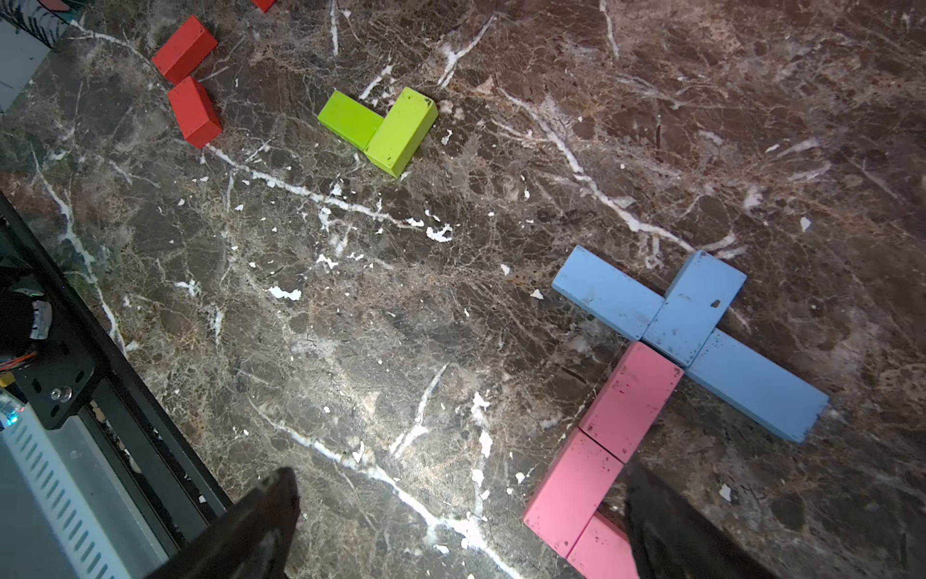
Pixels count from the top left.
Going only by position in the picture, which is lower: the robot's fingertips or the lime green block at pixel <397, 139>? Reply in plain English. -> The robot's fingertips are lower in the picture.
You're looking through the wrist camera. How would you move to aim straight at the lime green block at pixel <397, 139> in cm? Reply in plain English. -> Centering the claw on the lime green block at pixel <397, 139> means moving it 5.0 centimeters left and 7.7 centimeters up.
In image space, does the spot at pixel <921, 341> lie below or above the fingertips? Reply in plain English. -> The spot at pixel <921, 341> appears above the fingertips in the 2D image.
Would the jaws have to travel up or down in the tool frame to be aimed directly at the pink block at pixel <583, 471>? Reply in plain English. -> In the gripper frame, pointing straight at the pink block at pixel <583, 471> requires the gripper to move down.
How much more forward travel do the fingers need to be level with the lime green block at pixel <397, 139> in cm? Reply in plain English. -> The approach-axis offset between the TCP and the lime green block at pixel <397, 139> is 21.3 centimeters.
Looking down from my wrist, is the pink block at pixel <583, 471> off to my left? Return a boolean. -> false
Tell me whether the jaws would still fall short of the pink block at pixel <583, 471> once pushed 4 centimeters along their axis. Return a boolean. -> true
